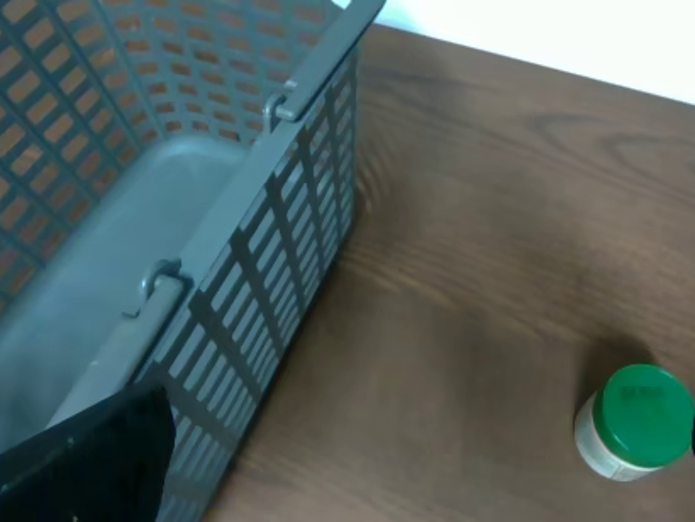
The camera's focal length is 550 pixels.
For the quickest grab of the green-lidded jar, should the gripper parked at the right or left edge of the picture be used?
right
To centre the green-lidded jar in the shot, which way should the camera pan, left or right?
right
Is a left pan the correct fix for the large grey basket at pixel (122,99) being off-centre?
yes
